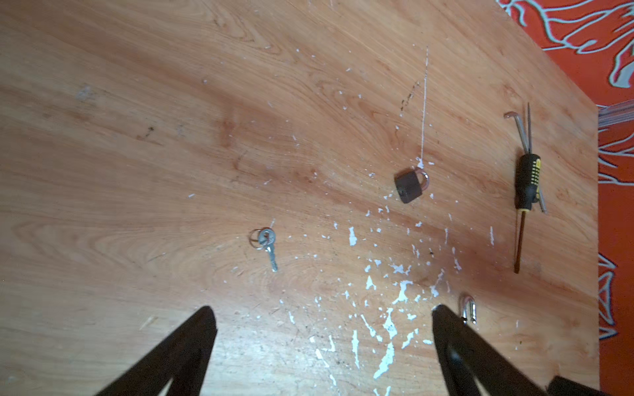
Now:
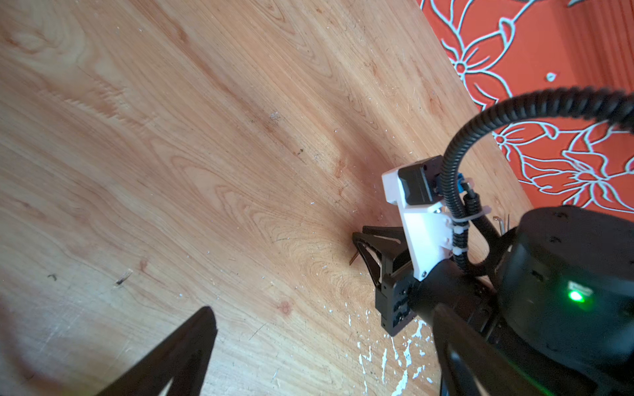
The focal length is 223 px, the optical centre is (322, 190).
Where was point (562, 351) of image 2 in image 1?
moved
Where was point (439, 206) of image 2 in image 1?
moved
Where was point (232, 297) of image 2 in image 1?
[96, 353]
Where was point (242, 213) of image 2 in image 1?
[74, 247]
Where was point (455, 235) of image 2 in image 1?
moved
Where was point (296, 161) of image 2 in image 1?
[147, 146]
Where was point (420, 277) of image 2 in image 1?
moved
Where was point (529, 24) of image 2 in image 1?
out of view
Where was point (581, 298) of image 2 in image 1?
moved
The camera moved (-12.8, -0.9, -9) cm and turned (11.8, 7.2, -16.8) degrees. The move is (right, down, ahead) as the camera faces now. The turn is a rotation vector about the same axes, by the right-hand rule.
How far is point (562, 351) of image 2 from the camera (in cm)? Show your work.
Same point in image 1: it moved, so can't triangulate
Estimated depth ≈ 11.7 cm
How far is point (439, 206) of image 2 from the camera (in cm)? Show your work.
Same point in image 1: it moved, so can't triangulate
Estimated depth ≈ 18.0 cm
